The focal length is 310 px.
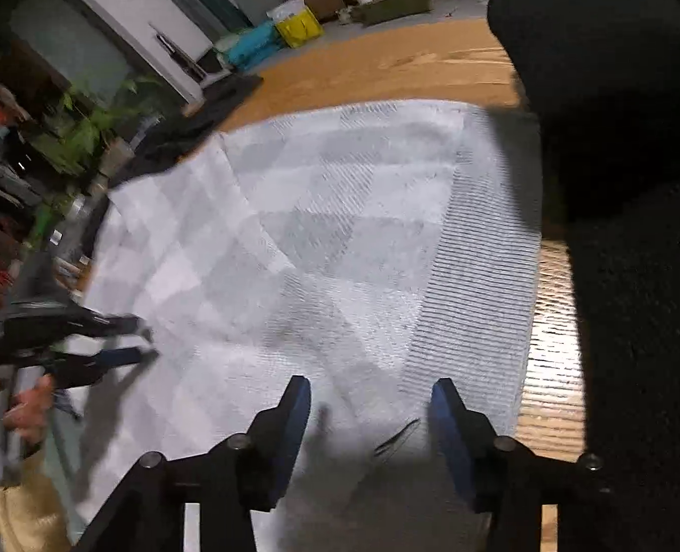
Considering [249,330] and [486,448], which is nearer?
[486,448]

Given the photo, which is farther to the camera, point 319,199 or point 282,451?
point 319,199

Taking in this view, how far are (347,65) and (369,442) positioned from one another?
353 mm

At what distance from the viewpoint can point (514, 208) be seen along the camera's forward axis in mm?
139

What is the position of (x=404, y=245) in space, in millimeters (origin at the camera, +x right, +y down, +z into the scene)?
(33, -16, 157)

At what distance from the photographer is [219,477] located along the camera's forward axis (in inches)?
2.46

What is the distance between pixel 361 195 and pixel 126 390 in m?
0.26

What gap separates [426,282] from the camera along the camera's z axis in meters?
0.14

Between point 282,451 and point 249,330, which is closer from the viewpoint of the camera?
point 282,451

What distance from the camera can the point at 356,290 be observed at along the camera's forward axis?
0.521 ft

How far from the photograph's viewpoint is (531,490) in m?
0.05

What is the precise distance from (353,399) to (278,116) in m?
0.28

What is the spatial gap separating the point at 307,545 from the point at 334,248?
0.16 metres

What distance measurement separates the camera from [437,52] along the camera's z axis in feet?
0.76

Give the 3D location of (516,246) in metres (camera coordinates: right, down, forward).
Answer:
(0.085, -0.016, 0.131)

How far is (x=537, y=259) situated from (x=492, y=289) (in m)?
0.03

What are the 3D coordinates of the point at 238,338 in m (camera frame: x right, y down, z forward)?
(-0.062, 0.037, 0.179)

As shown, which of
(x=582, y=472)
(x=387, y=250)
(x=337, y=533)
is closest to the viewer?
(x=582, y=472)

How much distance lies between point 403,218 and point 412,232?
11 millimetres

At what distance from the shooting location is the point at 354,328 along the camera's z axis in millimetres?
150

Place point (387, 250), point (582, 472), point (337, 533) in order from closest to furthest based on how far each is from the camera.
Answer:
point (582, 472) → point (337, 533) → point (387, 250)

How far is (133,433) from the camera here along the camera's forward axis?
0.634ft

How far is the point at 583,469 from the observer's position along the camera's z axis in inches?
2.03
